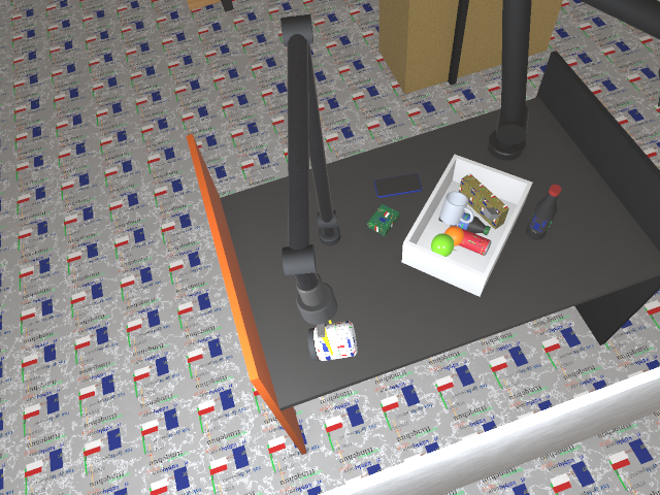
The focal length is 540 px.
Depth estimate for the phone at (397, 185), please. Answer in a sentence.
Measured from the camera, the phone at (397, 185) is 1.85 m away.
Work out how far the spot at pixel (489, 240) is from the camera's viewpoint. Answer in a sentence.
From the lens, the spot at pixel (489, 240) is about 1.66 m away.
How much is the distance from the bottle at (543, 213) to the jar at (336, 340)? Answer in a sentence.
A straight line from the bottle at (543, 213) to the jar at (336, 340) would be 0.79 m long.
What's the distance between the phone at (397, 185) and the box at (483, 200)? Answer in a sentence.
The real-world distance between the phone at (397, 185) and the box at (483, 200) is approximately 0.30 m.
how far the spot at pixel (291, 222) from the spot at pixel (428, 120)
Answer in a sentence.
A string stretched from the spot at pixel (291, 222) to the spot at pixel (428, 120) would measure 2.03 m.
Need the farther of the jar at (336, 340) and the box at (483, 200) from the camera. Answer in a sentence.
In this photo, of the jar at (336, 340) and the box at (483, 200), the more distant one is the box.
